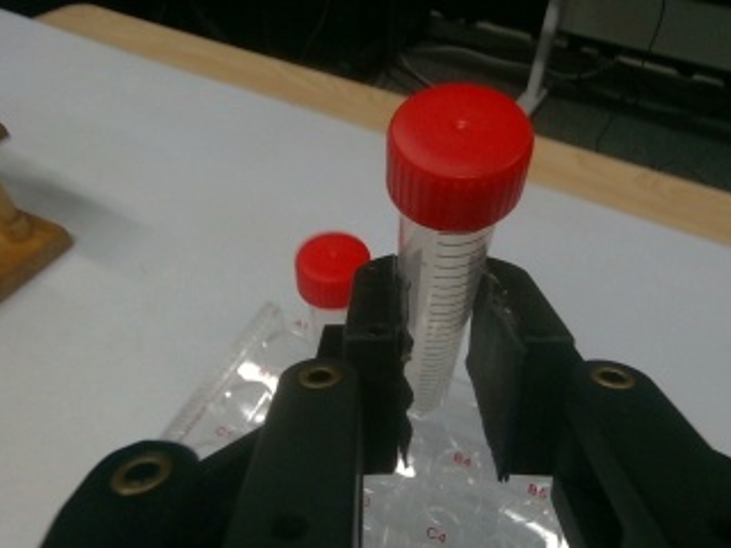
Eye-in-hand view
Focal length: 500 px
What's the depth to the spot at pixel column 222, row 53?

54.5 cm or so.

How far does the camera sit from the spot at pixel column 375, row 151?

I'd estimate 38.8 cm.

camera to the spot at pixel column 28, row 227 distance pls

It's 29.8 cm away.

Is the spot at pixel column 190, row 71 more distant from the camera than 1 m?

No

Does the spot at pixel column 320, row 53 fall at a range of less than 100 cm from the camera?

No

